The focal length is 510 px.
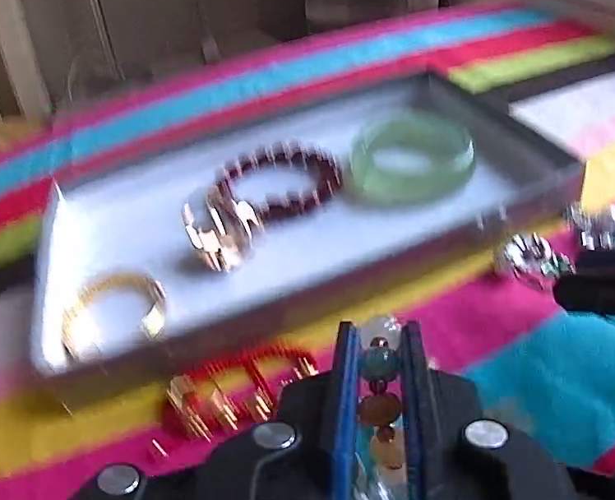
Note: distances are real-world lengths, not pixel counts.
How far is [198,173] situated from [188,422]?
19.2 cm

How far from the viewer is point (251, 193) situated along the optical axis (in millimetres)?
317

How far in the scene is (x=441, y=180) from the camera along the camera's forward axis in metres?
0.275

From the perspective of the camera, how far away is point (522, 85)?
39.0 centimetres

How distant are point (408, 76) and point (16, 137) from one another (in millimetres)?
852

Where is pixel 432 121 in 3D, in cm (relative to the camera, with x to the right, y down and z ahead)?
(8.0, -8.3, 31.4)

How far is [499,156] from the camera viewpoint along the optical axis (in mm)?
303

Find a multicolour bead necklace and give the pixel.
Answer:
[380,405]

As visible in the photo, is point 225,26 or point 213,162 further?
point 225,26

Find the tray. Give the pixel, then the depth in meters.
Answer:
[292, 310], 0.219 meters

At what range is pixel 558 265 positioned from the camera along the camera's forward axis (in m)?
0.207

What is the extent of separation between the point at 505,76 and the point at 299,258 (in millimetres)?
276

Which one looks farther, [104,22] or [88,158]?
[104,22]

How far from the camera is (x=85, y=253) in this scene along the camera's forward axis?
0.981 ft

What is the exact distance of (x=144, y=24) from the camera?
1.030 meters

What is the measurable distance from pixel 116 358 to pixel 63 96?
104.5 centimetres

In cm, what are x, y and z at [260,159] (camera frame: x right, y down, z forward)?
(-3.2, -6.0, 33.7)

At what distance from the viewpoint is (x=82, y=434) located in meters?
0.205

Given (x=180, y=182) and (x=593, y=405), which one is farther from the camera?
(x=180, y=182)
